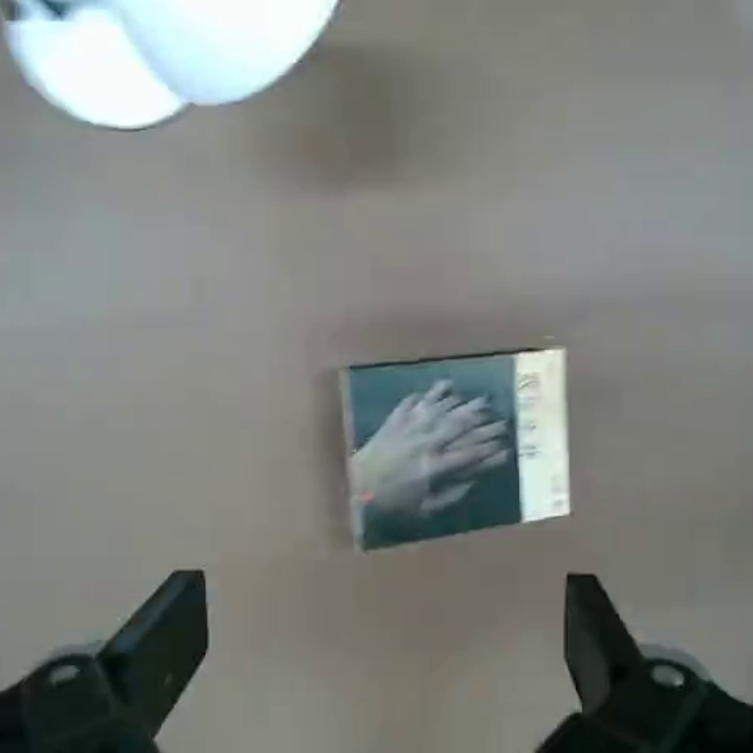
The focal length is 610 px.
Question: Would the book at (455, 440) go between two walls 20 inches apart? Return a boolean.
Answer: true

